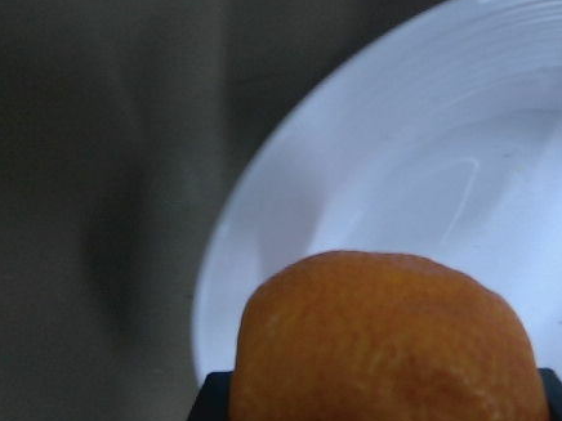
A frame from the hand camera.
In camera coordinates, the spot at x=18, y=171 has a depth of 7.5 inches.
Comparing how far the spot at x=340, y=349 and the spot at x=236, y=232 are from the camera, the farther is the spot at x=236, y=232.
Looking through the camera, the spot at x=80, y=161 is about 7.6 inches away.
